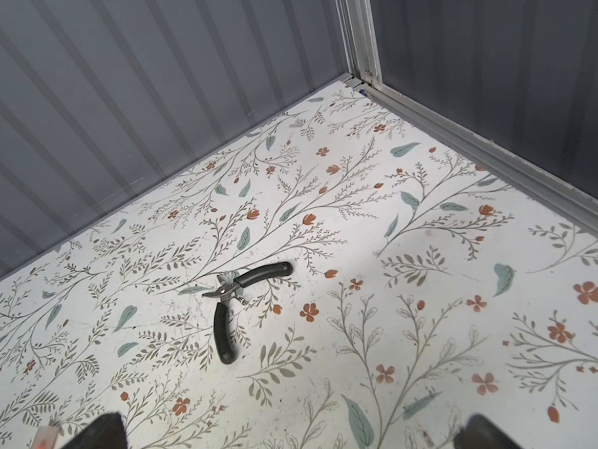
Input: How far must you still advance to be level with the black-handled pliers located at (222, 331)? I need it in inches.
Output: 7
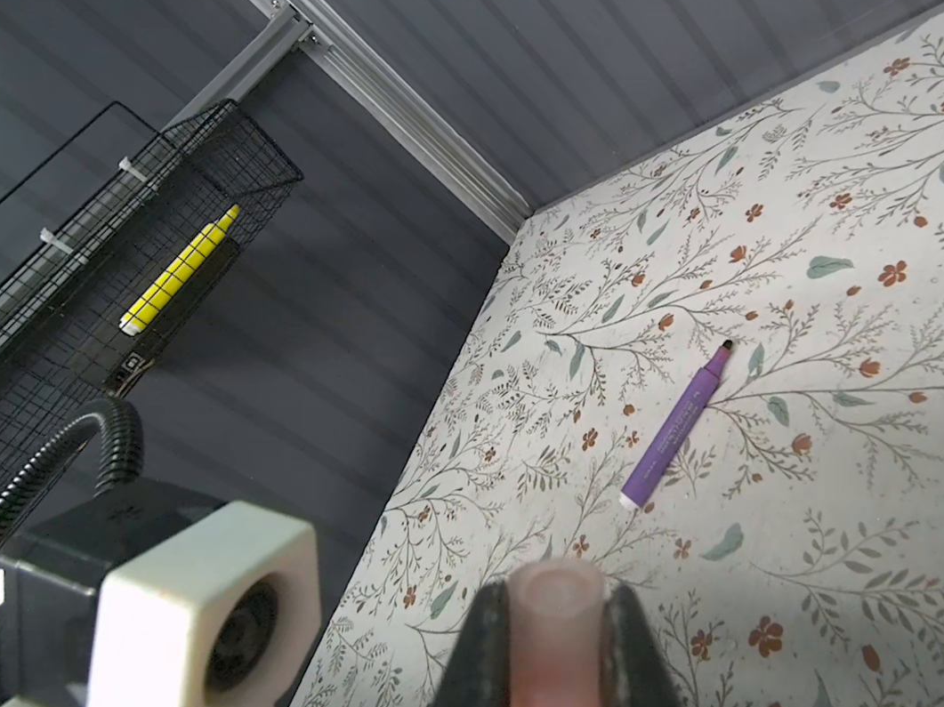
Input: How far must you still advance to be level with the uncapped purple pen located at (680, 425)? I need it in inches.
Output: 10
